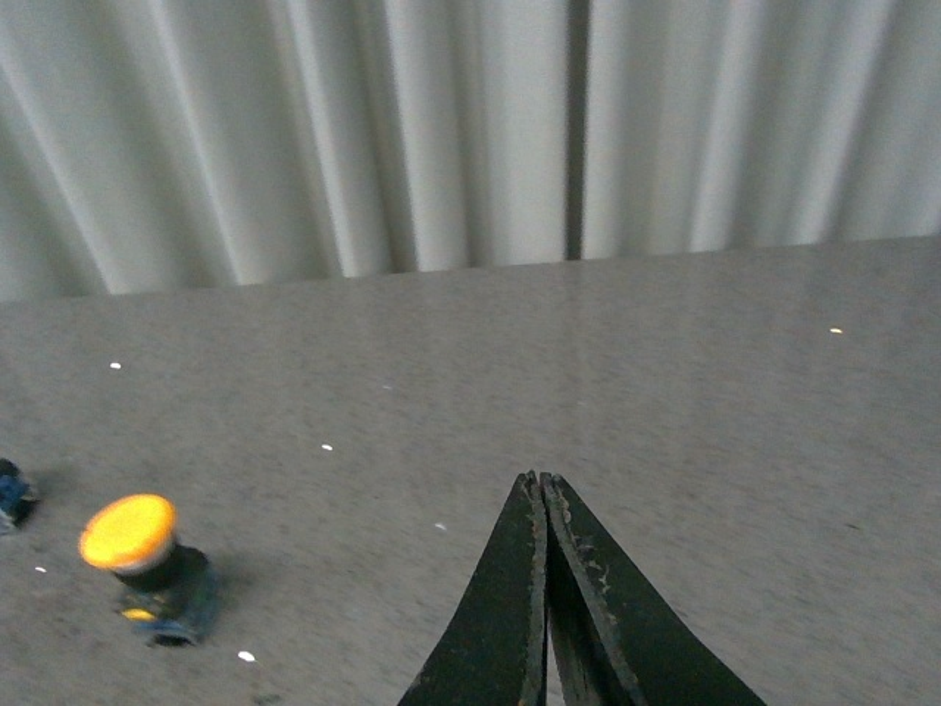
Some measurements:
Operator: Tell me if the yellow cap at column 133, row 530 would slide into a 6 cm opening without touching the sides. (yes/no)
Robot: Yes.
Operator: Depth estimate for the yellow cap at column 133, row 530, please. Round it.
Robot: Close to 27 cm.
